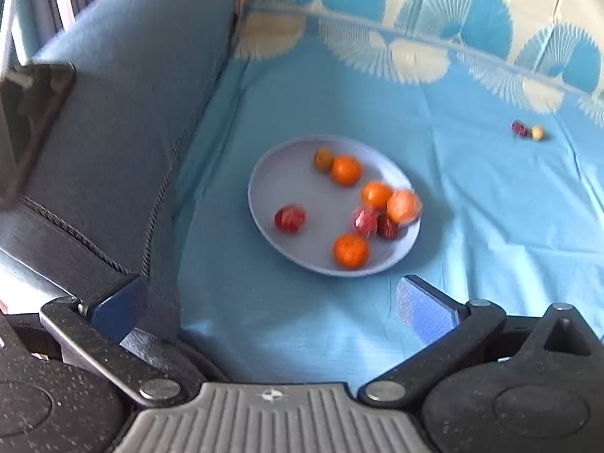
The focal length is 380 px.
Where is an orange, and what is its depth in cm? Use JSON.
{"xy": [350, 249], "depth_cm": 36.9}
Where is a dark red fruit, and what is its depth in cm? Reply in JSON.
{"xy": [290, 218], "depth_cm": 39.1}
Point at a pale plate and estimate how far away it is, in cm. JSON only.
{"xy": [285, 177], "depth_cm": 44.7}
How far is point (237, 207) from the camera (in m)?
0.414
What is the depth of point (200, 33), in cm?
49.4
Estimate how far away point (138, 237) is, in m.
0.313
